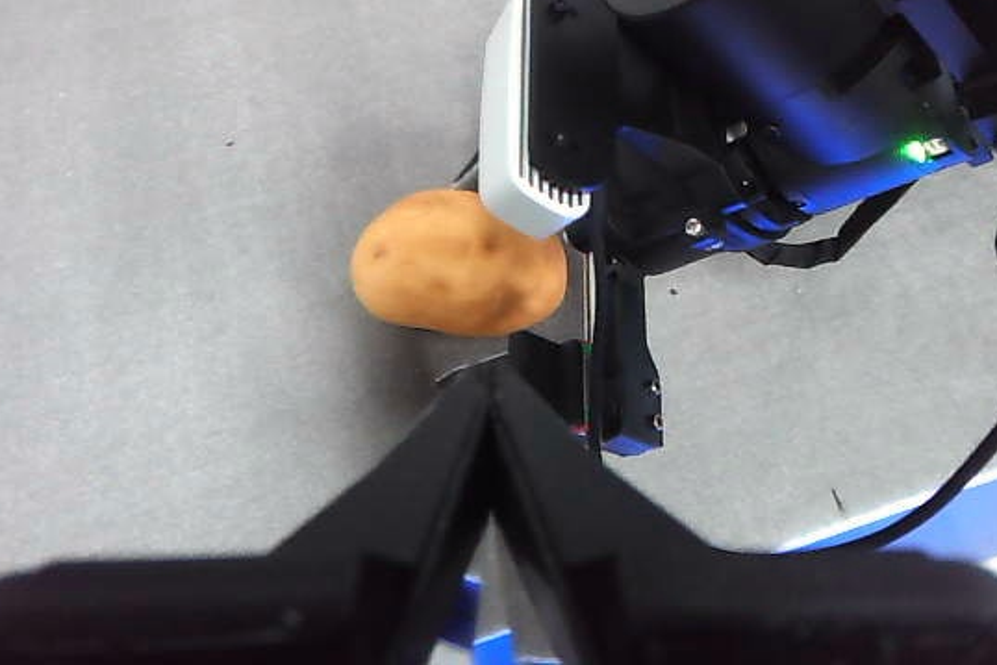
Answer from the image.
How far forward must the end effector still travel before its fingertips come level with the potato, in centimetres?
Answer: The potato is 17.0 cm ahead.
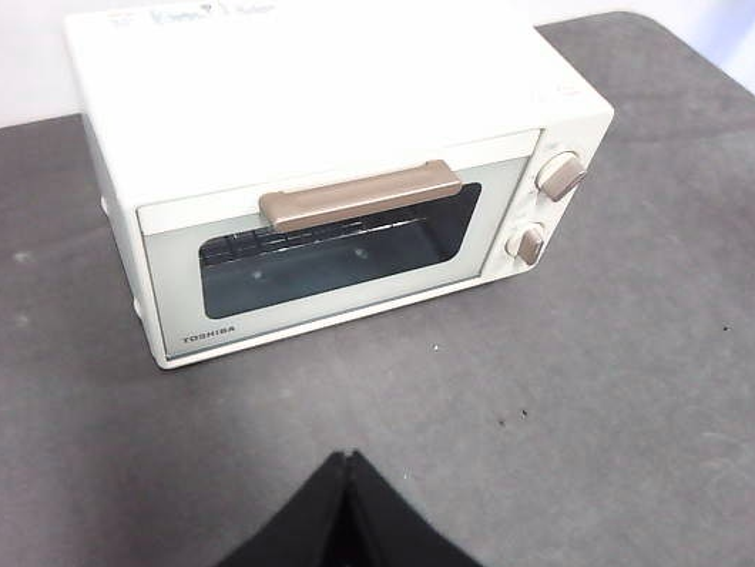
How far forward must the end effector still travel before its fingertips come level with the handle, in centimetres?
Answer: The handle is 31.3 cm ahead.
